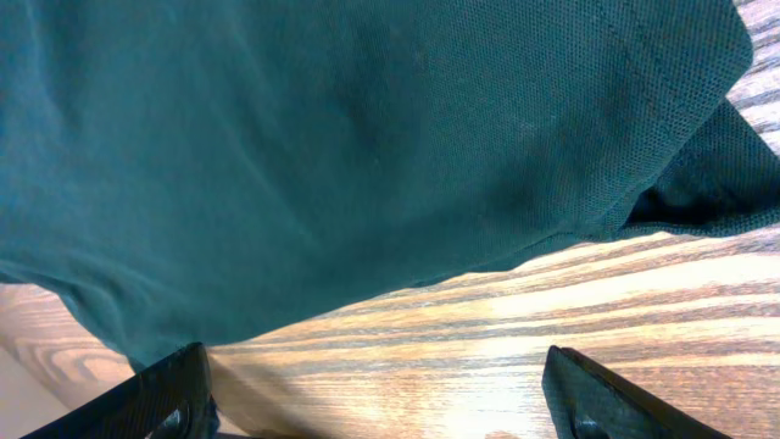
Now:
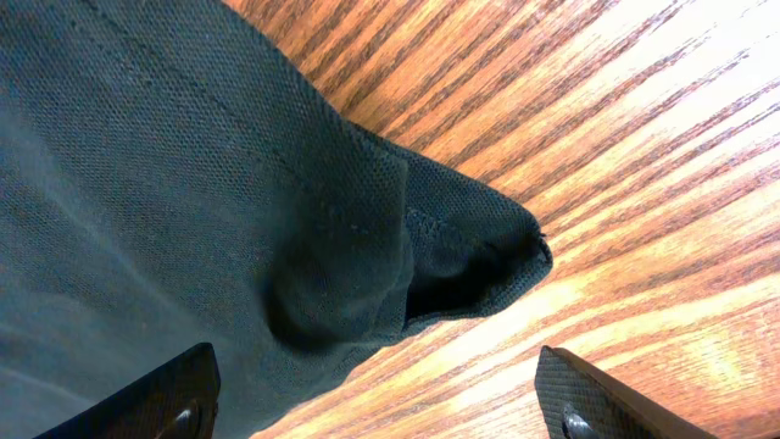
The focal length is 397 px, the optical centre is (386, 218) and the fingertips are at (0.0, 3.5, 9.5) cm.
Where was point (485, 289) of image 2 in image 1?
[718, 217]
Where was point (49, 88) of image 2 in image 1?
out of view
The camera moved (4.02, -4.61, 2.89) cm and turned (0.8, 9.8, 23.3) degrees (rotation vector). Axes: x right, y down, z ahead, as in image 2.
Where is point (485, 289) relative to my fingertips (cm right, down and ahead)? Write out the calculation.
In image 1: (718, 217)
Lens distortion: small
With the camera's turn undone = (718, 217) rotated by (-0.8, -9.8, -23.3) degrees = (595, 118)
Parallax in y = 118 - 289 = -171 px
Pixels from centre = 118 - 218 = -100 px
Depth = (focal length * move down - pixels from centre * move ahead) / parallax = (397 * (-4.61) - (-100) * 2.89) / (-171) = (-1830.17 - (-289)) / (-171) = -1541.17 / (-171) = 9.0 cm
Right of the camera = (x - centre x) * depth / focal length = (485 - 386) * 9.0 / 397 = 2.2 cm
Down from the camera = (y - centre y) * depth / focal length = (289 - 218) * 9.0 / 397 = 1.6 cm
Offset = (right, down, depth) - fingertips = (2.2, 1.6, 9.0) - (0.0, 3.5, 9.5) = (2.2, -1.9, -0.5) cm
Between the fingers? no
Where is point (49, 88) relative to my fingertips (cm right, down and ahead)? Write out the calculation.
In image 1: out of view, so can't triangulate
Estimated depth ~ 7.6 cm
Right of the camera = (x - centre x) * depth / focal length = (49 - 386) * 7.6 / 397 = -6.5 cm
Down from the camera = (y - centre y) * depth / focal length = (88 - 218) * 7.6 / 397 = -2.5 cm
Offset = (right, down, depth) - fingertips = (-6.5, -2.5, 7.6) - (0.0, 3.5, 9.5) = (-6.5, -6.0, -1.9) cm
Between the fingers? no
